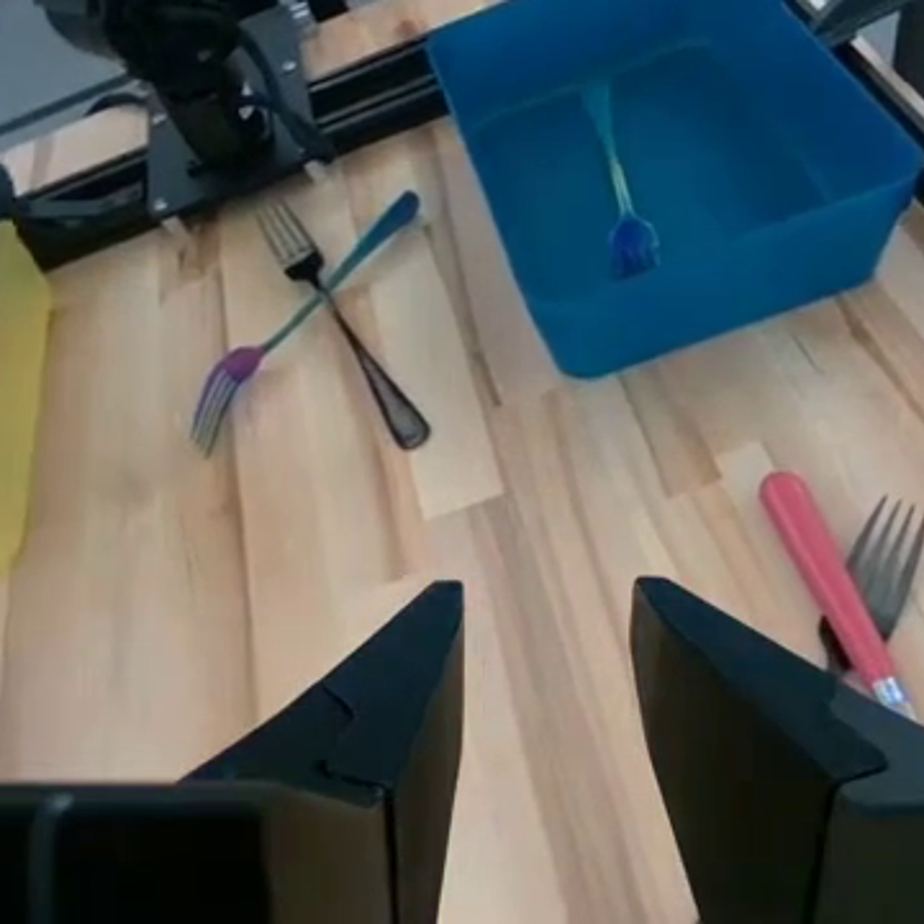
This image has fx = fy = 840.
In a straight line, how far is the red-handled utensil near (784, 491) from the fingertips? ~272 millimetres.
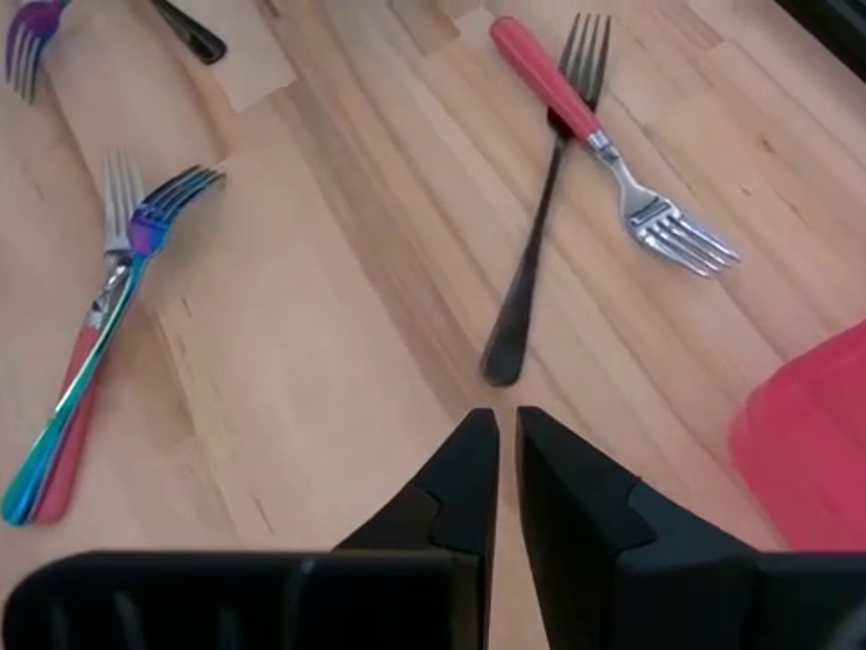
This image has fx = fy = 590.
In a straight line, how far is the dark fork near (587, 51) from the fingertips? ~288 millimetres.
